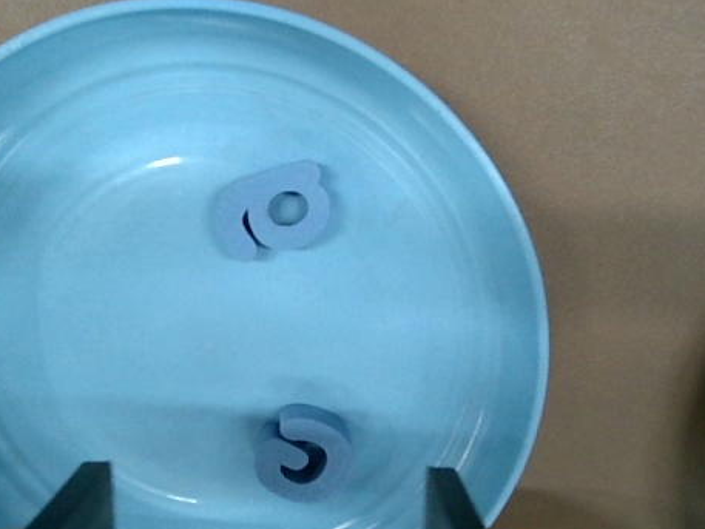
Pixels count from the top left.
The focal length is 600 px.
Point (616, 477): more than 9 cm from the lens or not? Yes.
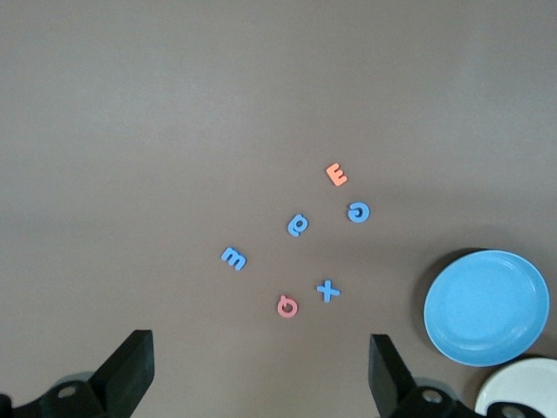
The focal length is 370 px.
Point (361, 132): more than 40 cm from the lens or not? Yes.
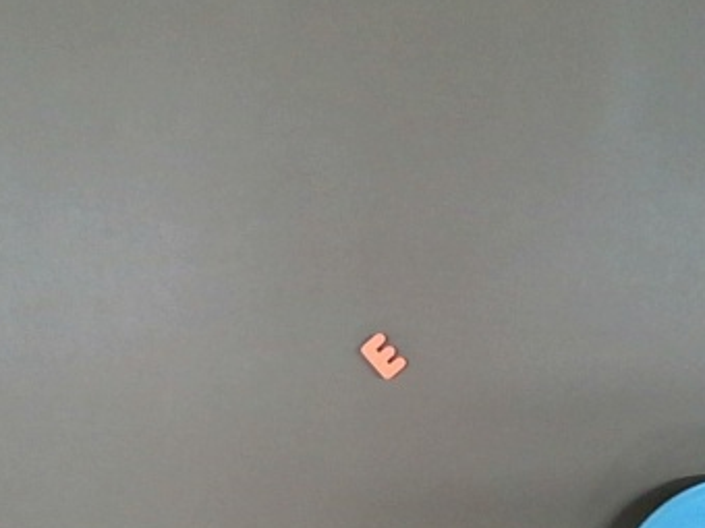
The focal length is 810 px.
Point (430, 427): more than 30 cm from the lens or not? Yes.
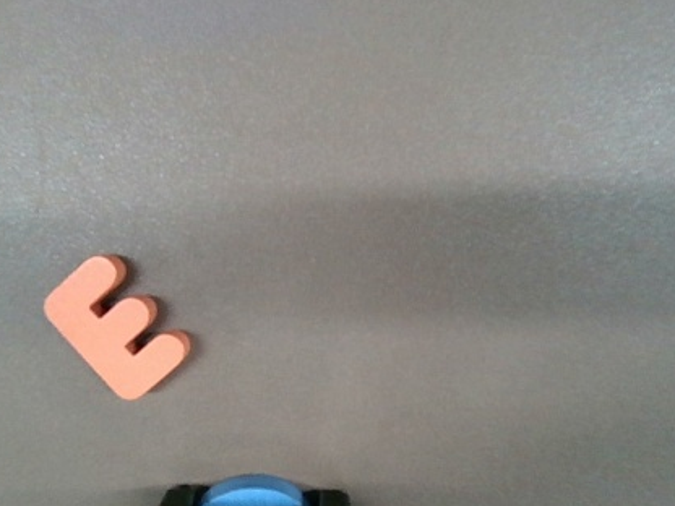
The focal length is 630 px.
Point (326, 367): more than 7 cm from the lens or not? Yes.
